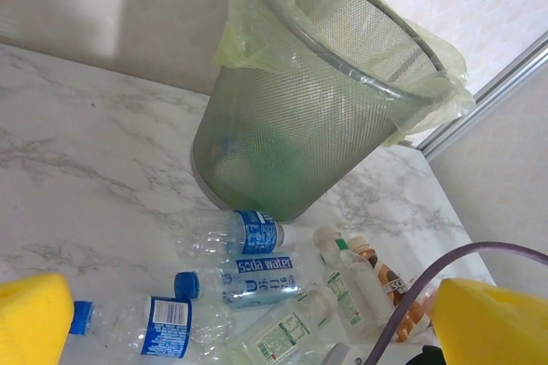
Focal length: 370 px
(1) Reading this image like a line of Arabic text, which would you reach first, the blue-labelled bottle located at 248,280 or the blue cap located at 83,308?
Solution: the blue-labelled bottle
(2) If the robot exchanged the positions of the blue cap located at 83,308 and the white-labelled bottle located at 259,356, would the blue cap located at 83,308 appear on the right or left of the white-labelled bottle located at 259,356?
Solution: right
